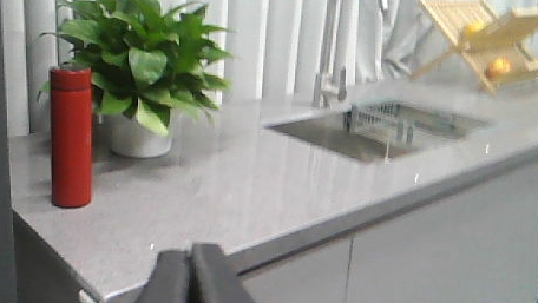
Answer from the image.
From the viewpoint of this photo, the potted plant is 40.4 inches away.
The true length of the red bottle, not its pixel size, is 9.1 inches.
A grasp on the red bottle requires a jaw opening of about 2.4 inches.
